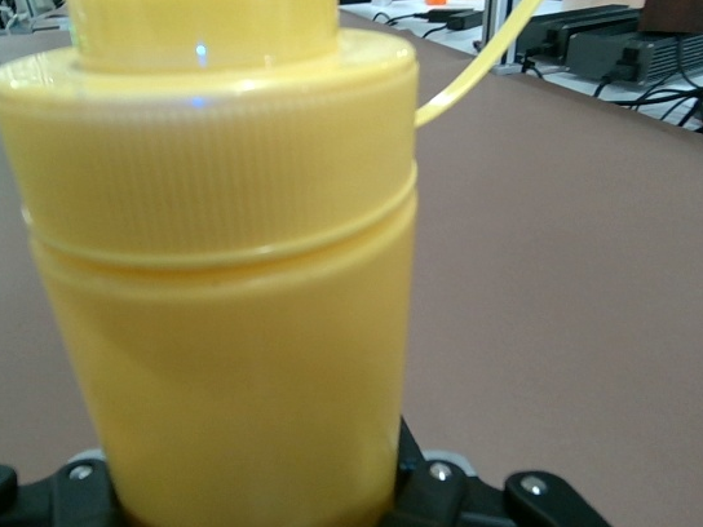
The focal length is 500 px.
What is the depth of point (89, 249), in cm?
7.1
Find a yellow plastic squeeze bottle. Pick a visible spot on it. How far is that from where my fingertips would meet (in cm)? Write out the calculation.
Where the fingertips would meet: pixel (286, 421), depth ~ 16.4 cm
Yellow plastic squeeze bottle: pixel (211, 156), depth ~ 6.5 cm
Forward = object depth - fingertip depth = 6.5 - 16.4 = -9.9 cm
Right of the fingertips ~ -0.3 cm
Down from the fingertips ~ -7.0 cm
Straight-line distance = sqrt(forward**2 + right**2 + down**2) = sqrt((-9.9)**2 + (-0.3)**2 + (-7.0)**2) = 12.1 cm
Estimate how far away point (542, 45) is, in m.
0.806
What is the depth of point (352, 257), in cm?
7.8
